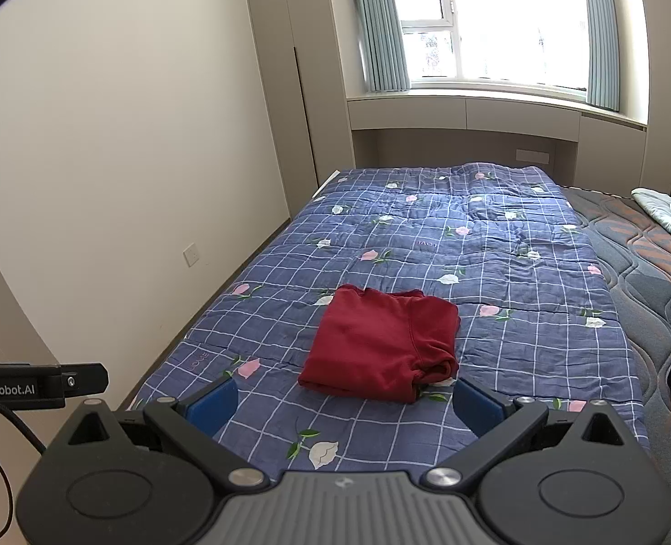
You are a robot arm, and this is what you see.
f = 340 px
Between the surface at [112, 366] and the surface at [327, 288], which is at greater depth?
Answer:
surface at [112, 366]
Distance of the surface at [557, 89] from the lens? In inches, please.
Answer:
72.1
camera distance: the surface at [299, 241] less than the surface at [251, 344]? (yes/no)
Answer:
No.
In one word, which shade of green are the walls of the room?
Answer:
White
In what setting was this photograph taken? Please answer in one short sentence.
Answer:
The setting is a bedroom with a window above built-in cabinetry.
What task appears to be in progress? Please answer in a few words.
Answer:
Folding a garment
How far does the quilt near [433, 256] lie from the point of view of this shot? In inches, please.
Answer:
34.4
